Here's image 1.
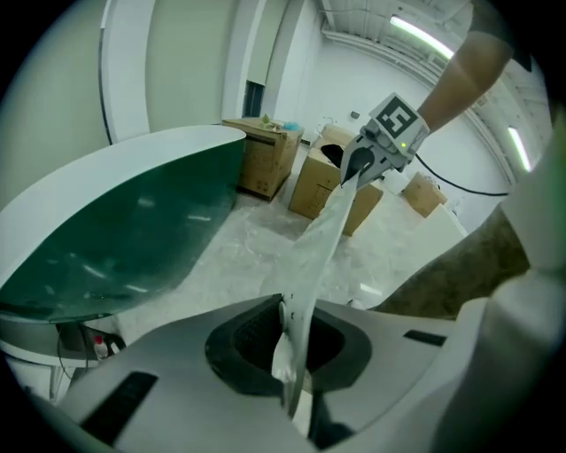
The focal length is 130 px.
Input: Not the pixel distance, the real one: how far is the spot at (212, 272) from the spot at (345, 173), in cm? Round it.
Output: Estimated: 75 cm.
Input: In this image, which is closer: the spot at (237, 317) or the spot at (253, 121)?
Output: The spot at (237, 317), I think.
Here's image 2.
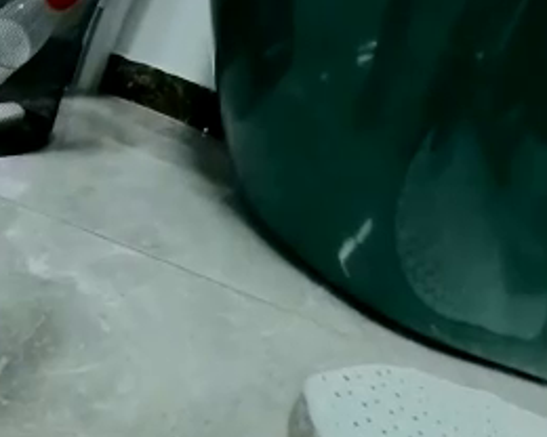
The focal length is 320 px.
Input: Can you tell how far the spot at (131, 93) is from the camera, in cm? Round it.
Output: Maybe 81 cm.
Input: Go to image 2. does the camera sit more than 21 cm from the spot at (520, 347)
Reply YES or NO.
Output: YES
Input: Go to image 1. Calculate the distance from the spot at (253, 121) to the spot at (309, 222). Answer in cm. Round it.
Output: Roughly 98 cm in a straight line.
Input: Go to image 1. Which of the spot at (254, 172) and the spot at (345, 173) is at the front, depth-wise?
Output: That would be the spot at (345, 173).
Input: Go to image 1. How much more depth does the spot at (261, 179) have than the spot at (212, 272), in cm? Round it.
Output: Just about 37 cm.
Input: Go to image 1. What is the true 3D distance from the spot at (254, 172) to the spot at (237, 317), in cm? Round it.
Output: Looks like 107 cm.
